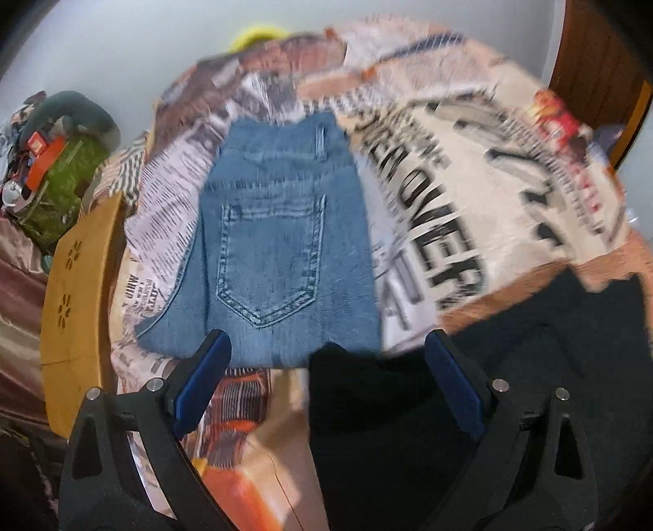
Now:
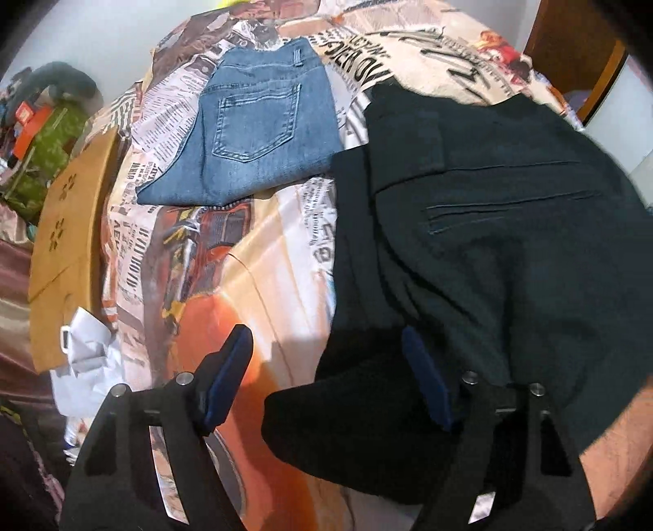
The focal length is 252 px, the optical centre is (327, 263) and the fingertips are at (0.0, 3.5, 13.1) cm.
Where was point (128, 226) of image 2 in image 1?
[133, 378]
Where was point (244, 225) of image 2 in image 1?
[260, 402]
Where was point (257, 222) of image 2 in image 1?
[275, 404]
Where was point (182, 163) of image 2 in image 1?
[183, 302]
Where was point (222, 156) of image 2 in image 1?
[228, 306]
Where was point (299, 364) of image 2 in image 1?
out of view
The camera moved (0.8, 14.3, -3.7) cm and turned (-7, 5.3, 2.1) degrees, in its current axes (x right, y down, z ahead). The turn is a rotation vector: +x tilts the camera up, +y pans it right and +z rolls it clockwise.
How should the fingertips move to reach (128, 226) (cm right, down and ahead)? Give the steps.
In image 1: (133, 378)
Lens distortion: too large to triangulate
Depth by eye ≈ 20.9 cm
Right of the camera ≈ -21.8 cm
Down from the camera ≈ -4.0 cm
Offset = (right, down, depth) − fingertips = (-21.8, -4.0, 20.9) − (0.0, 3.5, 13.1) = (-21.8, -7.5, 7.8) cm
Would the fingertips close on that exact spot? no
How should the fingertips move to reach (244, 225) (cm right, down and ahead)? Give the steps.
In image 1: (260, 402)
Lens distortion: too large to triangulate
Depth by eye ≈ 24.4 cm
Right of the camera ≈ -8.5 cm
Down from the camera ≈ -3.9 cm
Offset = (right, down, depth) − fingertips = (-8.5, -3.9, 24.4) − (0.0, 3.5, 13.1) = (-8.5, -7.4, 11.3) cm
Would the fingertips close on that exact spot? no
